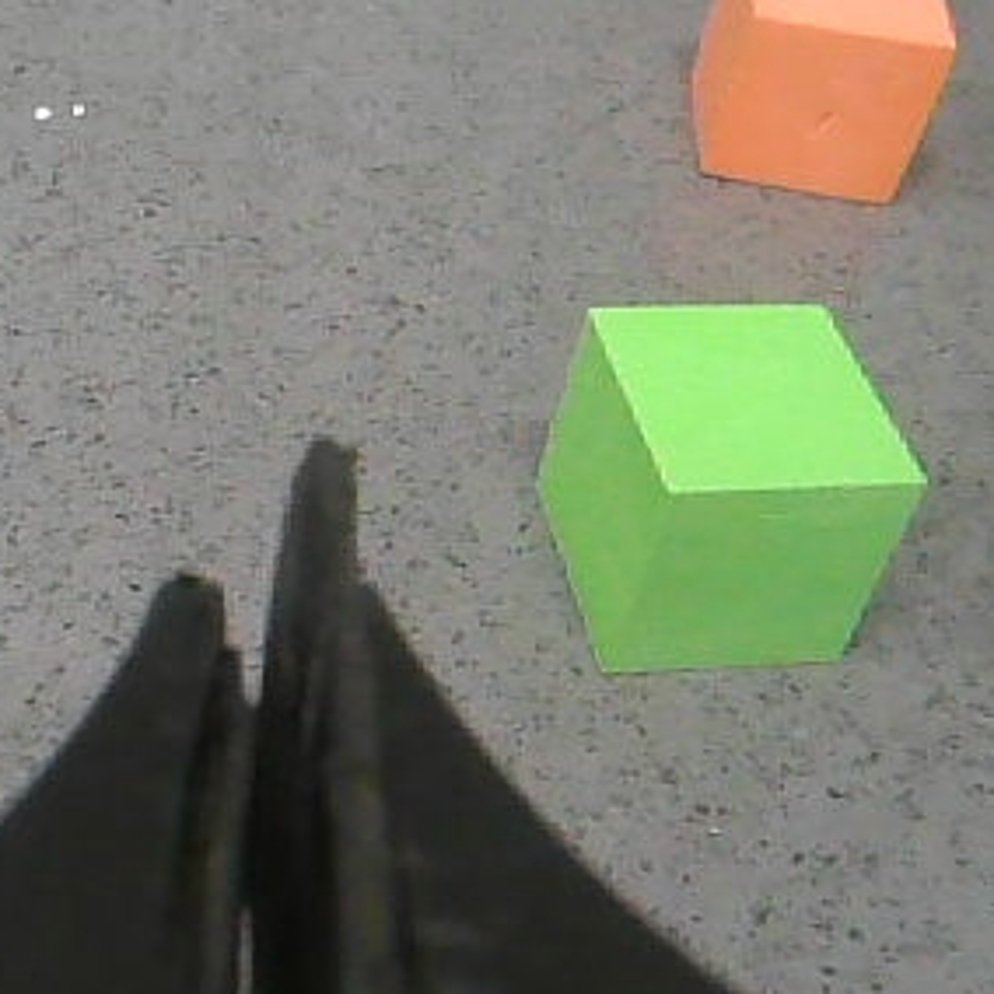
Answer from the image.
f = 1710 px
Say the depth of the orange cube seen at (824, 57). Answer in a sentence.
Its depth is about 0.529 m.
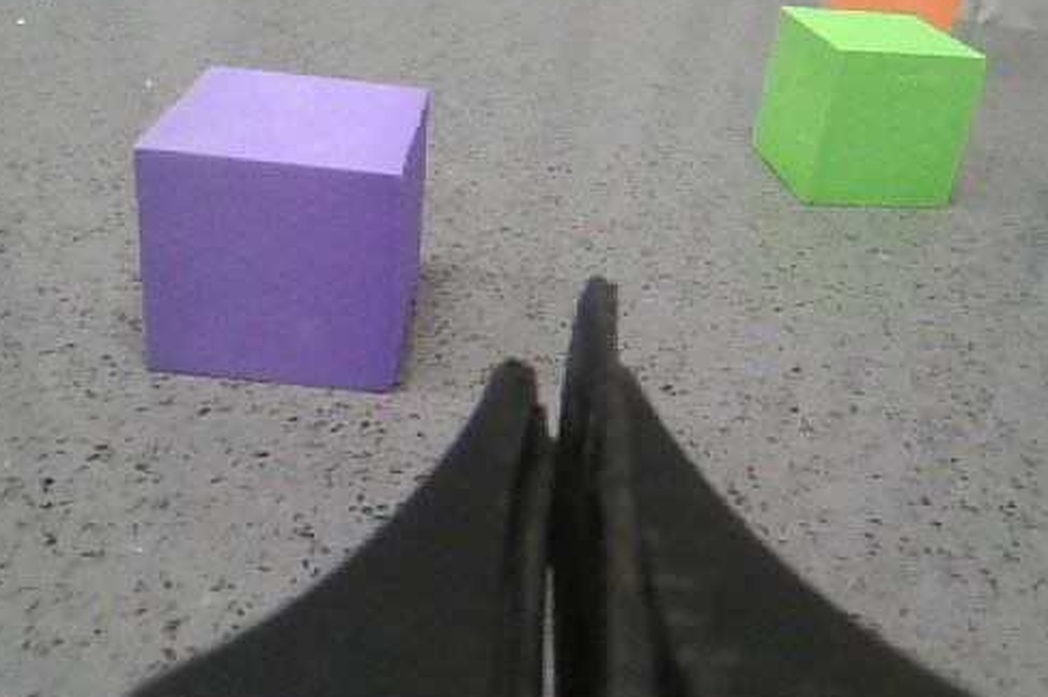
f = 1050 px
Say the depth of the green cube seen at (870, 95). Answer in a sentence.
Its depth is about 0.390 m.
